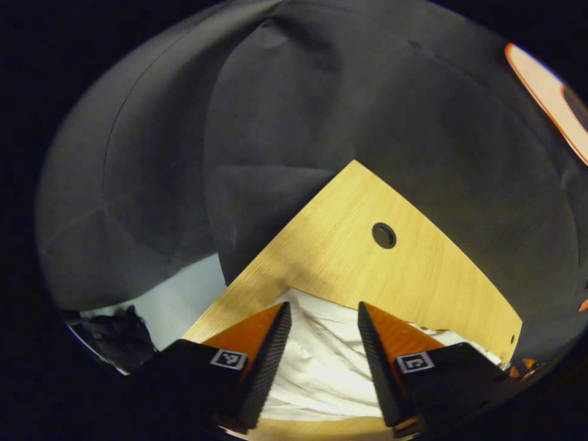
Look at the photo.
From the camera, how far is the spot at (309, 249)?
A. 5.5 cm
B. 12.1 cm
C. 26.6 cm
C.
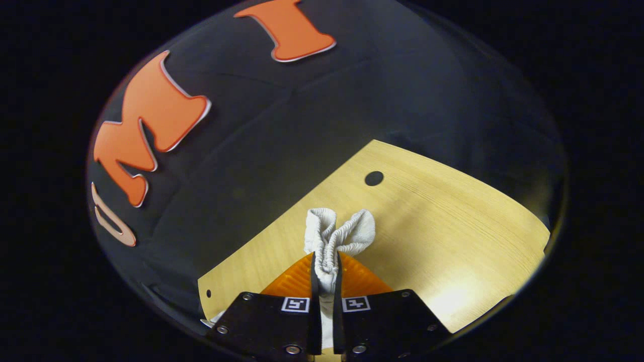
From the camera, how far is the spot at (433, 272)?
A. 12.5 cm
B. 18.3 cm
B.
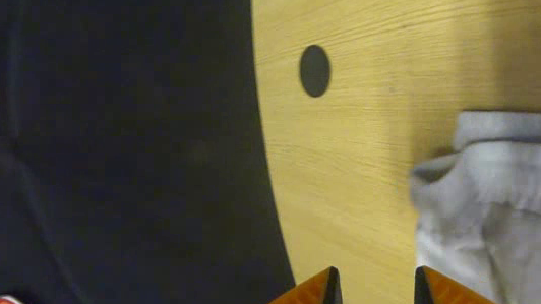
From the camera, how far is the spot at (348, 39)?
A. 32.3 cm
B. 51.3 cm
A.
